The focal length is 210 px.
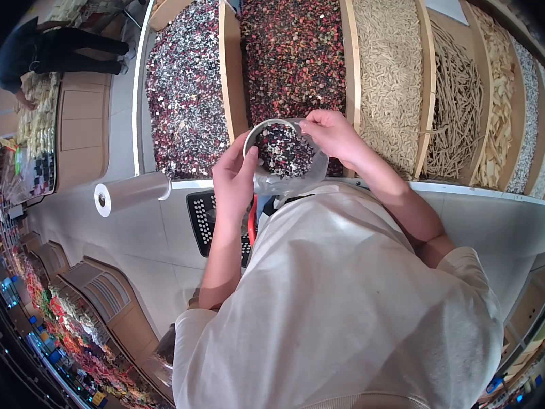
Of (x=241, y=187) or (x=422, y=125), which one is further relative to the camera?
(x=422, y=125)

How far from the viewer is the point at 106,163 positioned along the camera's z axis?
1590 mm

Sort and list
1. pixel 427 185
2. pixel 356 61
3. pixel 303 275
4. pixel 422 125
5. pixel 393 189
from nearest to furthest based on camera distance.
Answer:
pixel 303 275
pixel 393 189
pixel 356 61
pixel 422 125
pixel 427 185

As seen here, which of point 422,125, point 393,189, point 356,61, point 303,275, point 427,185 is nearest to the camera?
point 303,275

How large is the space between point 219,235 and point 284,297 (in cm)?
17.2

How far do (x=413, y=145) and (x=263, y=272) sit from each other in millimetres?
494

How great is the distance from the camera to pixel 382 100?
403 mm

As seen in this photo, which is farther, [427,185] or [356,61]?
[427,185]

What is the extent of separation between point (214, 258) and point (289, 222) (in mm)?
154

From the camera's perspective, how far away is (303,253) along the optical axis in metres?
0.278

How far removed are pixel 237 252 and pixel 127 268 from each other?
226.5cm

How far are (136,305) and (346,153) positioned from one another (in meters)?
2.795

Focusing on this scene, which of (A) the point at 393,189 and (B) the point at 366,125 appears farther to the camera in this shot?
(B) the point at 366,125

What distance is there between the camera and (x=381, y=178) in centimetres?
31.2

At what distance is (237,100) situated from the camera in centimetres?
49.7

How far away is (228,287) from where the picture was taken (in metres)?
0.374

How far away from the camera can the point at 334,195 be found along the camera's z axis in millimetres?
352

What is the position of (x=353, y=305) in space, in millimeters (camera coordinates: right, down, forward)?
(90, 111, 198)

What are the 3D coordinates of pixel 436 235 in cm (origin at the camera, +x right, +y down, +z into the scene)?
(31.3, 5.6, 30.4)

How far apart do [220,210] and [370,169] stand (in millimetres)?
260

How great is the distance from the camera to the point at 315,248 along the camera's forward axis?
0.932ft

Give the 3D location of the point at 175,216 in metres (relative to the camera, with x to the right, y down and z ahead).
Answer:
(-0.812, 0.094, 1.606)

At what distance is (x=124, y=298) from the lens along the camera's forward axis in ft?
6.023
